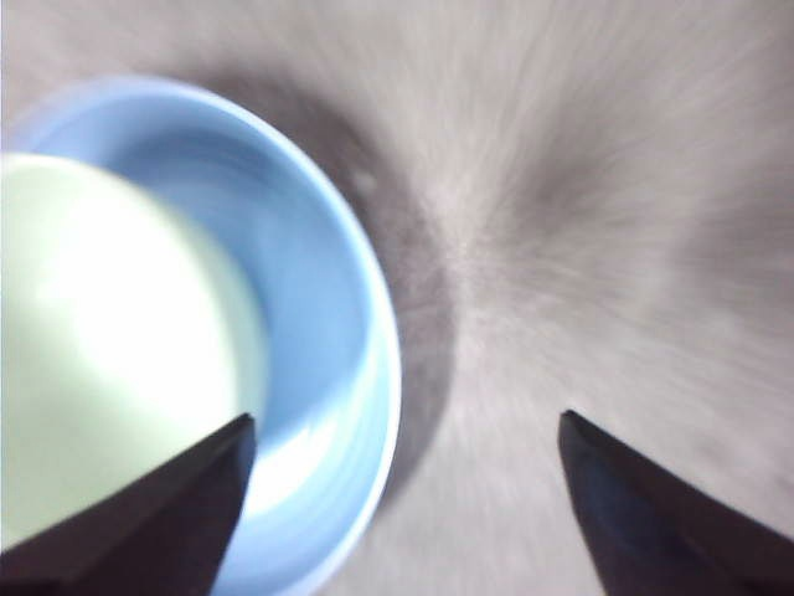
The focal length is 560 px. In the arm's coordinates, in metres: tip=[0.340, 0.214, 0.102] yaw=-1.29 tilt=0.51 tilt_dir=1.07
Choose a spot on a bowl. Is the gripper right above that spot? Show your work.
Bowl: pixel (99, 347)
Spot straight below the gripper: (484, 383)
Error right in the image ~ -0.135 m
Error up in the image ~ 0.008 m
Image right, in the arm's axes = (cos(yaw), sin(yaw)) = (cos(-1.29), sin(-1.29)) = (0.277, -0.961)
Image up, in the arm's axes = (-sin(yaw), cos(yaw)) = (0.961, 0.277)
Move = error right * image right + error up * image up = -0.135 * (0.277, -0.961) + 0.008 * (0.961, 0.277) = (-0.030, 0.132) m
New position = tip + move = (0.340, 0.214) + (-0.030, 0.132) = (0.310, 0.346) m
Length of the move = sqrt((-0.030)**2 + 0.132**2) = 0.135 m
Lined up (within 0.02 m)? 0.135 >= 0.02, so no
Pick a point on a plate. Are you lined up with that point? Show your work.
Plate: pixel (326, 312)
Spot straight below the gripper: (484, 383)
Error right in the image ~ -0.052 m
Error up in the image ~ 0.022 m
Image right, in the arm's axes = (cos(yaw), sin(yaw)) = (cos(-1.29), sin(-1.29)) = (0.277, -0.961)
Image up, in the arm's axes = (-sin(yaw), cos(yaw)) = (0.961, 0.277)
Move = error right * image right + error up * image up = -0.052 * (0.277, -0.961) + 0.022 * (0.961, 0.277) = (0.007, 0.056) m
New position = tip + move = (0.340, 0.214) + (0.007, 0.056) = (0.347, 0.270) m
Length of the move = sqrt(0.007**2 + 0.056**2) = 0.056 m
Lined up (within 0.02 m)? 0.056 >= 0.02, so no
